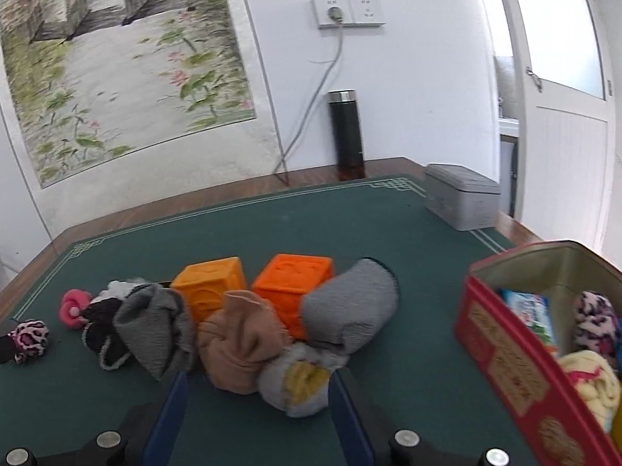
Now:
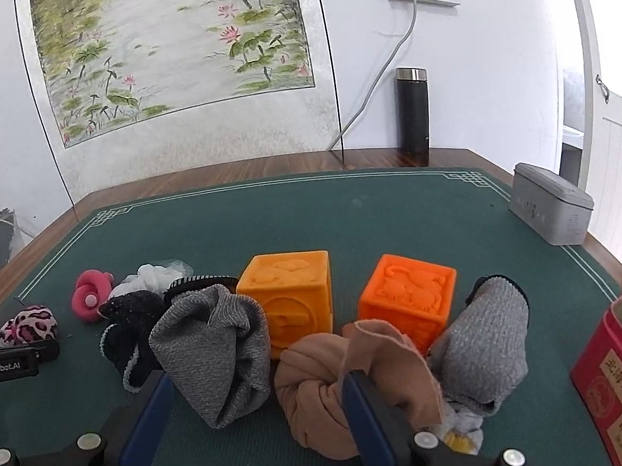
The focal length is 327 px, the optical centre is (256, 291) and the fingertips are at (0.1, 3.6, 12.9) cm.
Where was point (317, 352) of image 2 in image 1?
[217, 319]
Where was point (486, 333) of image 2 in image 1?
[329, 294]
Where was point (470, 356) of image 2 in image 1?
[315, 310]
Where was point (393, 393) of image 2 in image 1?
[250, 332]
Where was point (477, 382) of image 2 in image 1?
[323, 327]
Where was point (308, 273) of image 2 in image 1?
[219, 272]
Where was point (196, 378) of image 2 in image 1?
[144, 344]
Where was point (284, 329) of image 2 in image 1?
[206, 312]
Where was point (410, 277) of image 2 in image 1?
[294, 267]
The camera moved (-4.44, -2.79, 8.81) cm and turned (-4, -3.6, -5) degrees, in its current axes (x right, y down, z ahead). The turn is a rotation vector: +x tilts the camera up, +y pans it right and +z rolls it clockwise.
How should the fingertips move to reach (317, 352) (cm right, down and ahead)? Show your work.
Same point in image 1: (217, 319)
Lens distortion: small
Without the rotation = (217, 319) rotated by (4, 3.6, 5) degrees = (237, 293)
Parallax in x = 237 - 317 = -80 px
Pixels from centre = 237 - 256 = -19 px
Depth = (focal length × move right - pixels from centre × move ahead) / parallax = (327 × (-4.44) - (-19) × 8.81) / (-80) = (-1451.88 - (-167.39)) / (-80) = -1284.49 / (-80) = 16.1 cm
Right of the camera ≈ 3.1 cm
Down from the camera ≈ 3.1 cm
From the fingertips = (right, down, depth) - fingertips = (3.1, 3.1, 16.1) - (0.1, 3.6, 12.9) = (3.0, -0.5, 3.2) cm
Between the fingers? no
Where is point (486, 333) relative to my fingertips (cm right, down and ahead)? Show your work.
Same point in image 1: (329, 294)
Lens distortion: too large to triangulate
Estimated depth ≈ 12.4 cm
Right of the camera ≈ 10.8 cm
Down from the camera ≈ 2.0 cm
From the fingertips = (right, down, depth) - fingertips = (10.8, 2.0, 12.4) - (0.1, 3.6, 12.9) = (10.7, -1.6, -0.5) cm
Between the fingers? no
